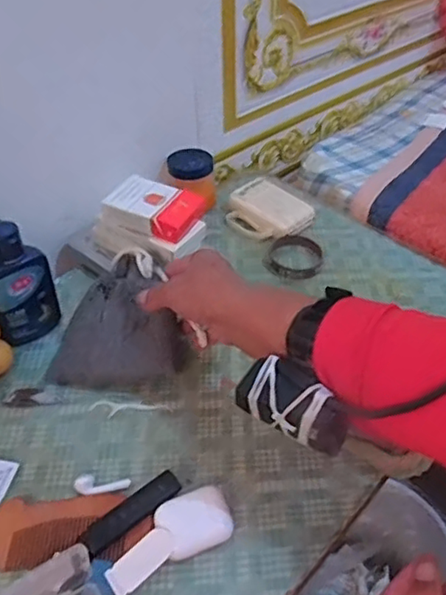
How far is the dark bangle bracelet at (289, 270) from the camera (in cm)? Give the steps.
Edges: (262, 259), (324, 259)
Physical size ≈ 7.1 cm
Size in pixels = 324 − 262 = 62 px
Focal length ≈ 590 px
Distance from the camera = focal length × physical size ÷ size in pixels = 590 × 7.1 ÷ 62 = 67.6 cm
